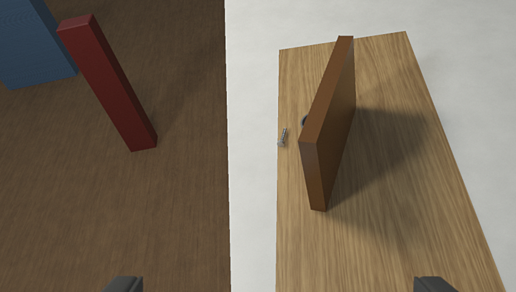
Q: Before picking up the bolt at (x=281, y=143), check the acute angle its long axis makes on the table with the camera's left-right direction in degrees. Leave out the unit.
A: 75
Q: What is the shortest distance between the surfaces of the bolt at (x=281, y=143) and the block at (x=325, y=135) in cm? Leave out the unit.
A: 7.0
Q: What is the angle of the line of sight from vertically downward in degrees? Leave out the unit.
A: 45
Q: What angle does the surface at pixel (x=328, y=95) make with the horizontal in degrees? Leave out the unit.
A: 1
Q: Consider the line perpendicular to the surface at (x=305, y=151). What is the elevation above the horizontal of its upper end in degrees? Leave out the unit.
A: 0
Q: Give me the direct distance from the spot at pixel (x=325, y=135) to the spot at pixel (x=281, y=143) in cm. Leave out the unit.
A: 15.3
